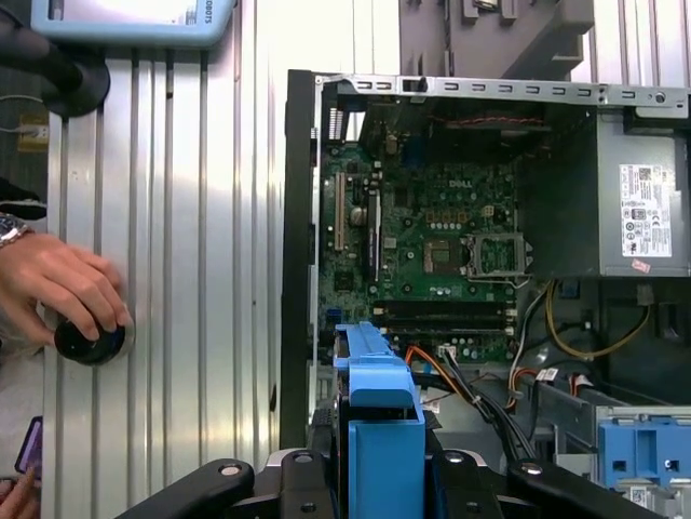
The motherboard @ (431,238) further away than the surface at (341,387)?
Yes
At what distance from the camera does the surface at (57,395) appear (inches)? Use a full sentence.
The surface at (57,395) sits 18.9 in from the camera.
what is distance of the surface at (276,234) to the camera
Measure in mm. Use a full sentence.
The surface at (276,234) appears at a camera distance of 500 mm.
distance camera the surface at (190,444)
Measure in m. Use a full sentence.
The surface at (190,444) lies at roughly 0.483 m from the camera.
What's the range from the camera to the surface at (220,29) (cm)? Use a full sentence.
Along the camera's viewing axis, the surface at (220,29) is 47.7 cm out.
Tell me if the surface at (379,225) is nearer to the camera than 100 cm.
Yes
